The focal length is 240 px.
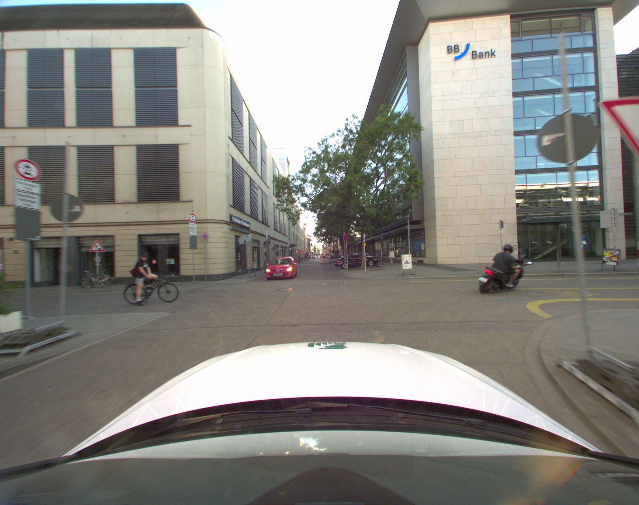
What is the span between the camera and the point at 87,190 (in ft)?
56.5

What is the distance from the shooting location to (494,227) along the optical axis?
20.4 m

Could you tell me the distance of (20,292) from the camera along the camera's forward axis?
18.3 ft

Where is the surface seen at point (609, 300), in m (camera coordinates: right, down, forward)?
(7.79, 1.32, 6.52)

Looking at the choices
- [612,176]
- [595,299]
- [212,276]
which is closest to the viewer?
[595,299]

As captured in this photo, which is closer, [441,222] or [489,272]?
[489,272]

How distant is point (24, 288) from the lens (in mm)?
5701

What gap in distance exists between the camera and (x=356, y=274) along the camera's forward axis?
17219mm

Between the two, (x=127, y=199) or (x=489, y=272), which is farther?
(x=127, y=199)

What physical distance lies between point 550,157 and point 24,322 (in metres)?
10.6

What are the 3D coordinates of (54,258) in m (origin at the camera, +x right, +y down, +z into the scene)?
(-20.07, 0.54, 17.82)

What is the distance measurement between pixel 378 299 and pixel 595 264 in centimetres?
1917

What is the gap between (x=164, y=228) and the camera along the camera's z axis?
17.0 metres

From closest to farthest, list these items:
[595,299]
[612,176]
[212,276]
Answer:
[595,299] → [212,276] → [612,176]

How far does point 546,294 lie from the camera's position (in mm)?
7479

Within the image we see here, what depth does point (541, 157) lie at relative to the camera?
302 cm

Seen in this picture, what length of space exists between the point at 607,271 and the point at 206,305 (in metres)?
20.2

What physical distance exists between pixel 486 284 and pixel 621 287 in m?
5.16

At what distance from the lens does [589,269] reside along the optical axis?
46.2 ft

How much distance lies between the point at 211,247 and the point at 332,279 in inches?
359

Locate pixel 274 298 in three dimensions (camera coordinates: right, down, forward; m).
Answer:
(-1.69, 1.60, 8.13)

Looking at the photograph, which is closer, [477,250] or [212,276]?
[212,276]

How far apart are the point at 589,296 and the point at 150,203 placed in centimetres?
2288
